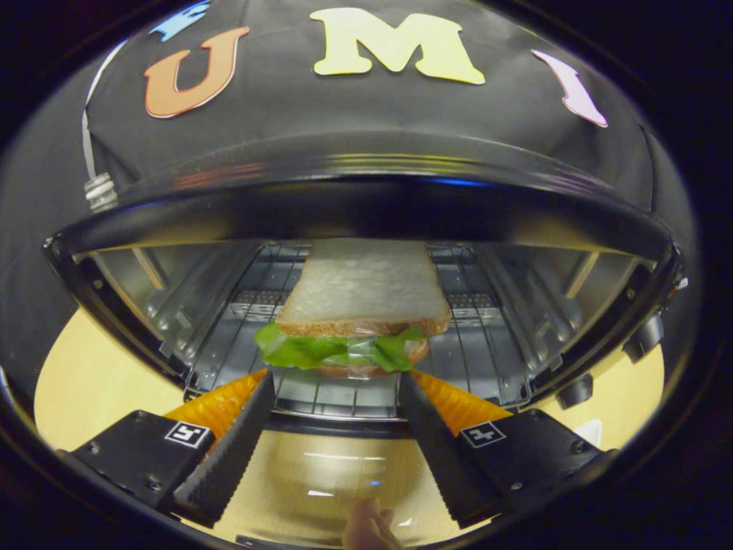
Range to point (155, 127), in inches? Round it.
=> Approx. 13 inches.
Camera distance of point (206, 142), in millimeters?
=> Approx. 391 millimeters.
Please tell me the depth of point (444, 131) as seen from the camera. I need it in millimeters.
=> Approx. 402 millimeters.
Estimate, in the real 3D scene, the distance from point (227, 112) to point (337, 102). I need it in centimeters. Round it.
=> Approx. 24 centimeters.
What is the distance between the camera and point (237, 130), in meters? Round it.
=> Approx. 0.38 meters.
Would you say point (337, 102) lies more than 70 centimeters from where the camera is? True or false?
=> False.
